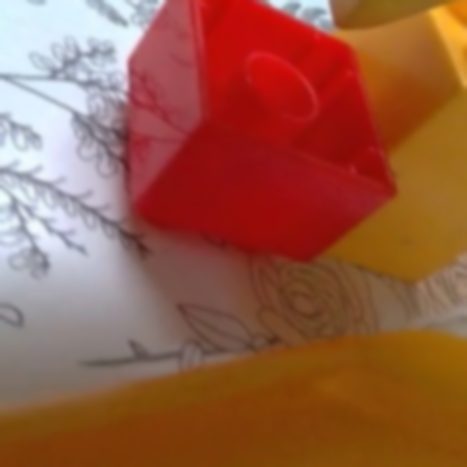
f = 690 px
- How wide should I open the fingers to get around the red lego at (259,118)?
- roughly 0.045 metres
